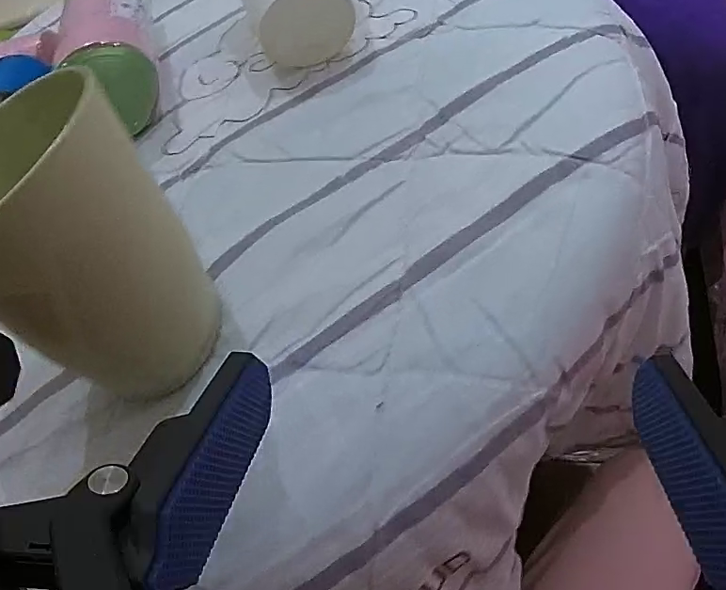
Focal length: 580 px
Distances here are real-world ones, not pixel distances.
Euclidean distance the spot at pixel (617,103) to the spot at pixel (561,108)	2.9 cm
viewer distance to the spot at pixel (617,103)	23.5 cm
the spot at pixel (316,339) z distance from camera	20.3 cm
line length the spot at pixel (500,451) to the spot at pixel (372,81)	18.6 cm
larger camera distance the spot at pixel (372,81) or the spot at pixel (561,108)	The spot at pixel (372,81)
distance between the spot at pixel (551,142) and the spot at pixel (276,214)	11.9 cm
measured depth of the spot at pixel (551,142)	22.6 cm
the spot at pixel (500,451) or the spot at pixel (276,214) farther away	The spot at pixel (276,214)
